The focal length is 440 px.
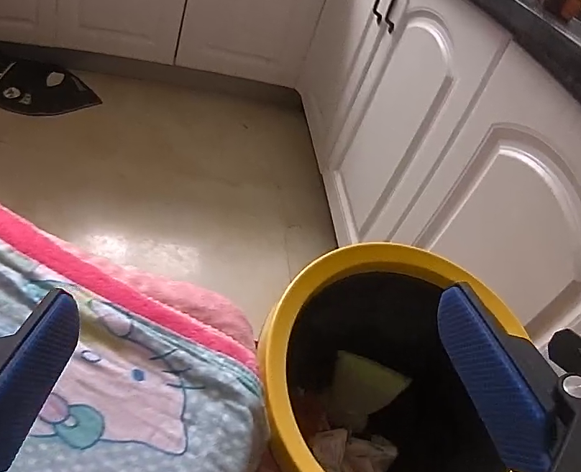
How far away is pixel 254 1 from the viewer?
1192mm

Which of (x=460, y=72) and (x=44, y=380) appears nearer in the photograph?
(x=44, y=380)

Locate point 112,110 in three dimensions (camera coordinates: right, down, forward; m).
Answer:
(-0.541, -0.373, 1.232)

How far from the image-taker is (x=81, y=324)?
21.5cm

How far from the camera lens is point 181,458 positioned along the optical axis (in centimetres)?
19.0

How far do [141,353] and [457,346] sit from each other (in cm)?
16.7

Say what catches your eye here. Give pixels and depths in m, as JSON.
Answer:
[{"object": "dark mat", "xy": [24, 82], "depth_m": 1.147}, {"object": "black counter", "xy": [577, 11], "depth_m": 0.581}]

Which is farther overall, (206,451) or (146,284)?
(146,284)

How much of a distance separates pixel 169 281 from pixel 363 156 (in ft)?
2.377

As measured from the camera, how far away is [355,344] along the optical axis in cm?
47.7

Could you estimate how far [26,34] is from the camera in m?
1.140

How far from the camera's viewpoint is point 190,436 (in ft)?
0.654

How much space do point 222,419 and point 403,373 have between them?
0.327m

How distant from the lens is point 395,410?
0.509m

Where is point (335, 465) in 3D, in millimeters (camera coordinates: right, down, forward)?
(53, 253, 439)

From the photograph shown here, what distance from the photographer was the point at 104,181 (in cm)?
104.8

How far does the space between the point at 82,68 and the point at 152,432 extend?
1.407 metres

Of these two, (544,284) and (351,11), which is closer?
(544,284)
